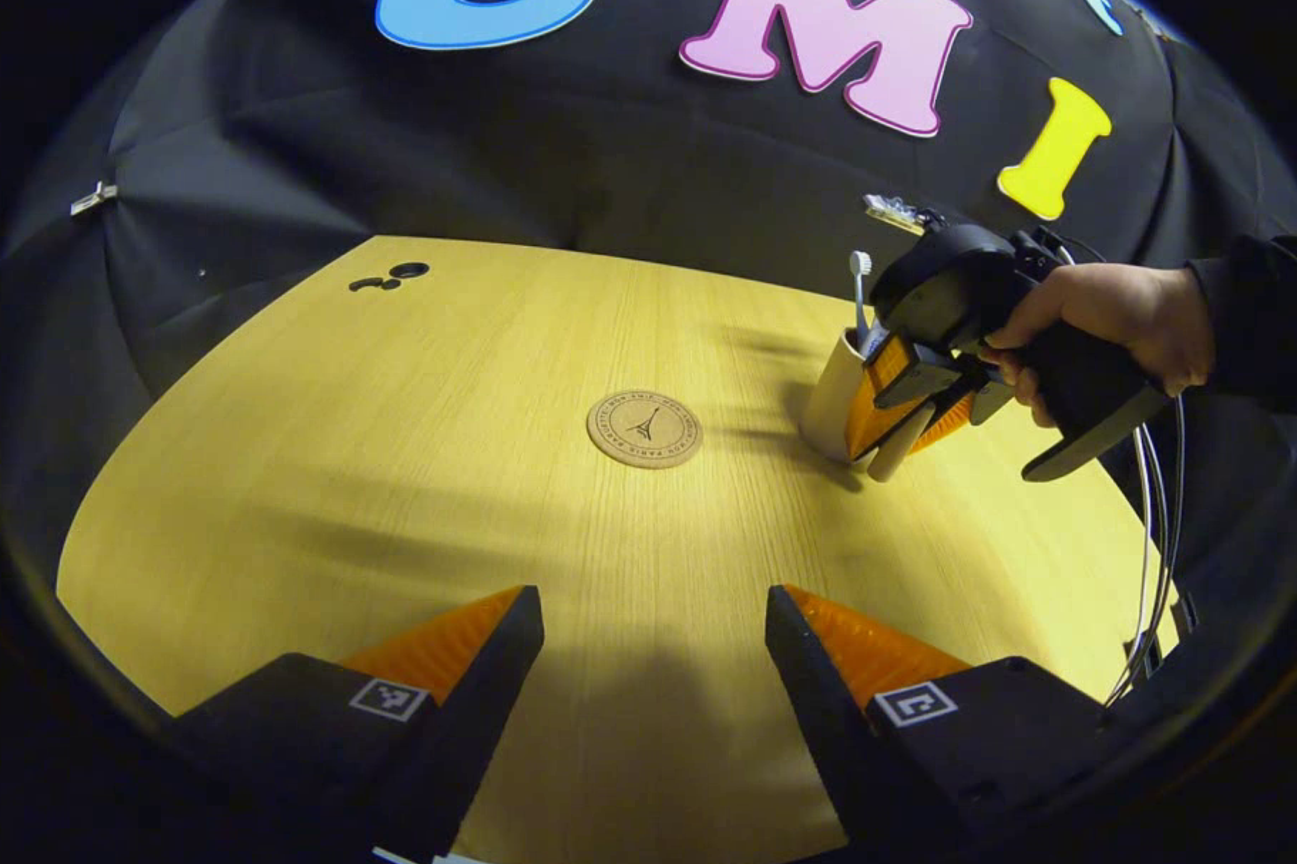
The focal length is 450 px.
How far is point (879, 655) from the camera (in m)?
0.09
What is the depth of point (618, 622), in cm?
21.7
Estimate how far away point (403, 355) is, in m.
0.37
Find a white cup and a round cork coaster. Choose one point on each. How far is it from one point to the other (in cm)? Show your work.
White cup: pixel (829, 402), depth ≈ 35.7 cm
Round cork coaster: pixel (644, 427), depth ≈ 35.5 cm
Difference in the image plane ≈ 15.3 cm
Depth difference = 35.7 - 35.5 = 0.2 cm
Distance = sqrt(difference in the image plane^2 + depth difference^2) = sqrt(15.3^2 + 0.2^2) = 15.3 cm
